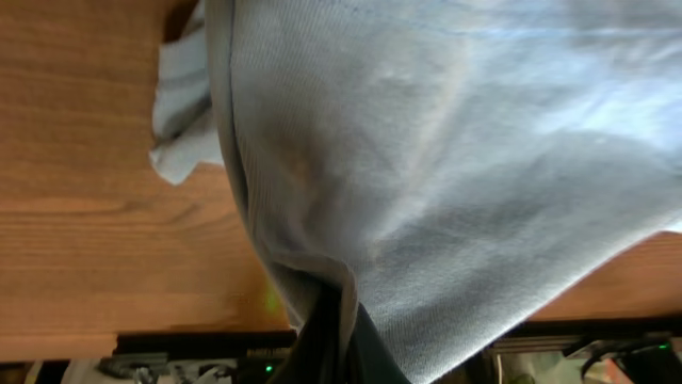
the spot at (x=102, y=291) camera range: 0.286 m
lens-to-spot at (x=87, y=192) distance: 0.207 m
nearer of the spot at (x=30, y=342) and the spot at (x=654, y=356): The spot at (x=30, y=342)
